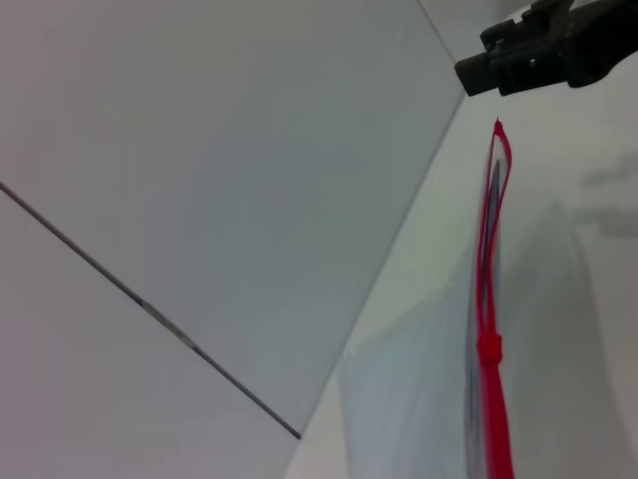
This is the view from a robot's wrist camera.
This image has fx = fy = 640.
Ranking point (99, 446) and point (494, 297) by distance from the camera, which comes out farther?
Point (494, 297).

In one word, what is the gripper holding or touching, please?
Nothing

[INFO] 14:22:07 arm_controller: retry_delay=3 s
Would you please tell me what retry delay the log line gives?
The log line gives a retry delay of 3 s.

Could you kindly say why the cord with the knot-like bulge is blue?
It's actually red.

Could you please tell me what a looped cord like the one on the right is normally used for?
A looped cord is normally used for hanging, tying or pulling something.

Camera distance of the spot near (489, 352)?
Estimated at 41.0 centimetres.

